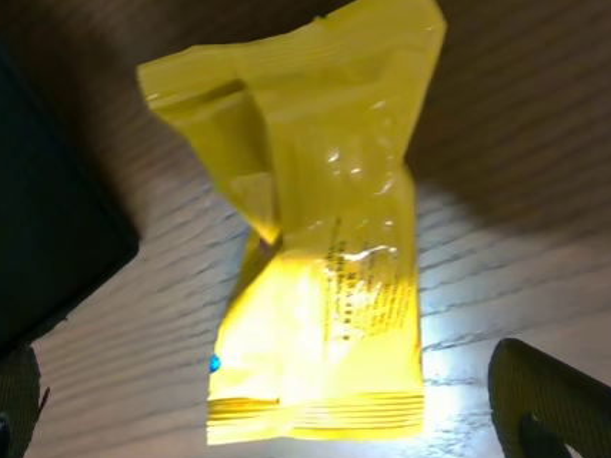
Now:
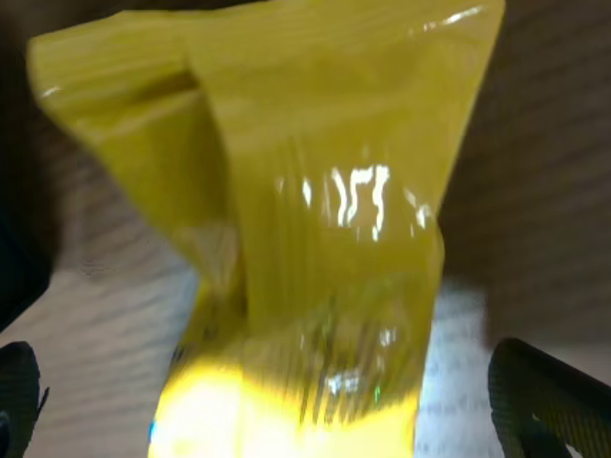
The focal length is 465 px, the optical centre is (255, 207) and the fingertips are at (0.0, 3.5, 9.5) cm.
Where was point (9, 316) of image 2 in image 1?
[105, 275]
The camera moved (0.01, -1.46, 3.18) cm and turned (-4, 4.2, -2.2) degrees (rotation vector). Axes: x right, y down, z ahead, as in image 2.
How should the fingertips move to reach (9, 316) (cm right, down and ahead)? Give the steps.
In image 1: (105, 275)
Lens distortion: small
With the camera's turn undone = (105, 275) rotated by (4, -4.2, 2.2) degrees = (66, 237)
Disparity in y = 237 - 316 = -79 px
Pixels from centre = 237 - 207 = 30 px
Depth = (focal length × move down - pixels from centre × move ahead) / disparity = (465 × (-1.46) - 30 × 3.18) / (-79) = (-678.9 - 95.4) / (-79) = -774.3 / (-79) = 9.8 cm
Right of the camera = (x - centre x) × depth / focal length = (9 - 255) × 9.8 / 465 = -5.2 cm
Down from the camera = (y - centre y) × depth / focal length = (316 - 207) × 9.8 / 465 = 2.3 cm
From the fingertips = (right, down, depth) - fingertips = (-5.2, 2.3, 9.8) - (0.0, 3.5, 9.5) = (-5.2, -1.2, 0.3) cm
Would the fingertips close on that exact spot? no
